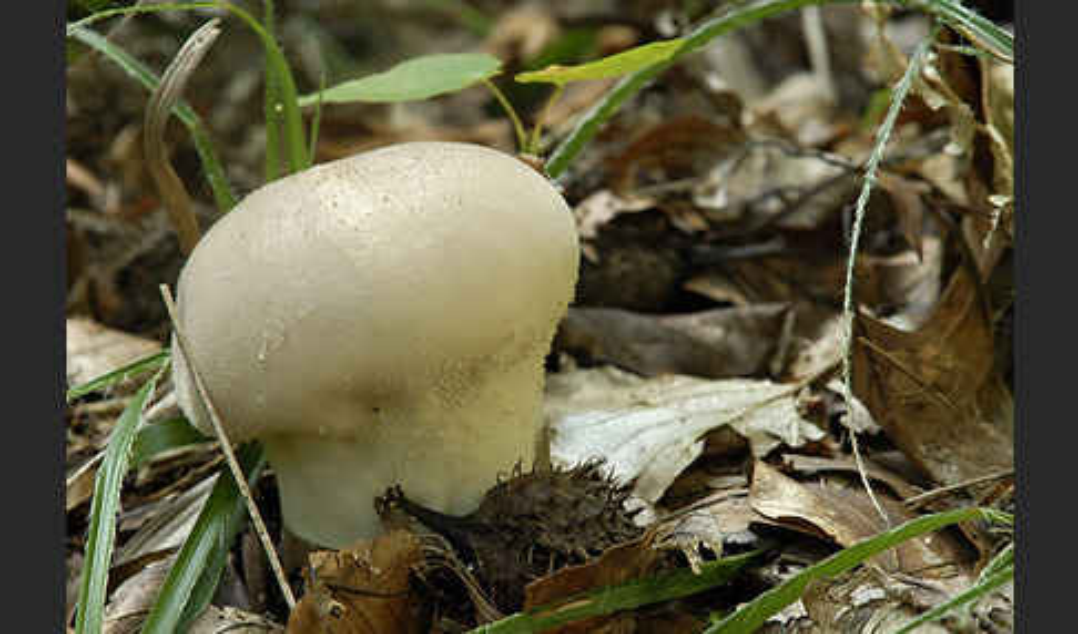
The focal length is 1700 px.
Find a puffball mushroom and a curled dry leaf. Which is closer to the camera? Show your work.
Puffball mushroom: pixel (382, 329), depth ~ 28.8 cm
Curled dry leaf: pixel (664, 422), depth ~ 35.8 cm
Compare the depths: 28.8 < 35.8
Closer to the camera: puffball mushroom
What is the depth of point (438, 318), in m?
0.29
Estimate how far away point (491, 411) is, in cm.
31.0
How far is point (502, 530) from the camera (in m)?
0.30
